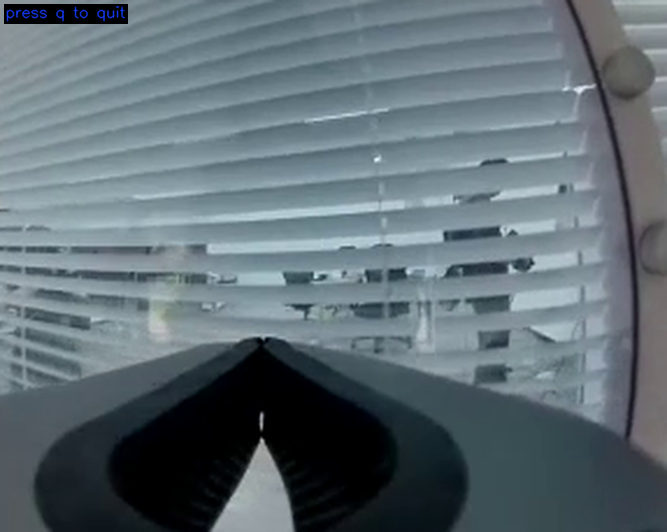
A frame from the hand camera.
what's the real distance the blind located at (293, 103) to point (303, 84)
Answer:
14 mm.
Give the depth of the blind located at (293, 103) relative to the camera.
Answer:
209 mm.
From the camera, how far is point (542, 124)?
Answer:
187 mm.
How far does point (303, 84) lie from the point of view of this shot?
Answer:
207 mm.
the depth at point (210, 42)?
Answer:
216 mm.
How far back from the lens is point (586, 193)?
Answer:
186 mm.
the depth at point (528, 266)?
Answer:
195 mm.
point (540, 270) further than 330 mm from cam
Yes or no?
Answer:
No.
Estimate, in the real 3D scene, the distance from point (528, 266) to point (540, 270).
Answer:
7 mm.
